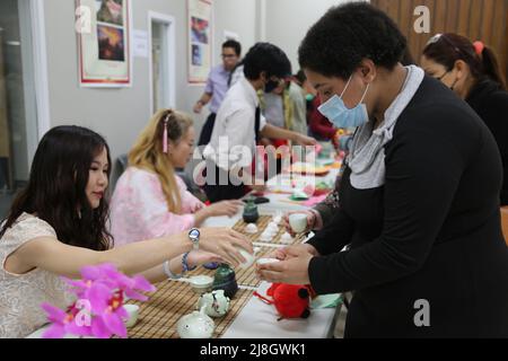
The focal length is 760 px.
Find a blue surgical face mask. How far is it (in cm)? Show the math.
Pixel: (343, 112)
Edge pixels: (317, 108), (368, 114)
Span in pixels = √((368 - 317)² + (114 - 108)²) = 51 px
Real span ≈ 14.5 cm
Distance = focal length · real span / span in pixels = 760 · 14.5 / 51 = 216.1 cm
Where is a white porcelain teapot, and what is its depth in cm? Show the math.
Pixel: (195, 325)
Edge pixels: (176, 328), (213, 323)
Span in pixels = √((213 - 176)² + (328 - 323)²) = 37 px
Real span ≈ 11.1 cm
Distance = focal length · real span / span in pixels = 760 · 11.1 / 37 = 228.0 cm
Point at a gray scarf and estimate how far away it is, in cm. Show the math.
Pixel: (379, 137)
Edge pixels: (353, 186), (417, 67)
Span in pixels = √((417 - 353)² + (186 - 67)²) = 135 px
Real span ≈ 37.3 cm
Distance = focal length · real span / span in pixels = 760 · 37.3 / 135 = 210.0 cm
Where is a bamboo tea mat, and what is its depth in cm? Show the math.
Pixel: (176, 308)
Edge pixels: (129, 329), (250, 298)
Span in pixels = √((250 - 129)² + (329 - 298)²) = 125 px
Real span ≈ 40.1 cm
Distance = focal length · real span / span in pixels = 760 · 40.1 / 125 = 243.8 cm
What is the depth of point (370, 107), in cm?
212.6
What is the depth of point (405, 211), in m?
1.95
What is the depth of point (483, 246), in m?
2.06
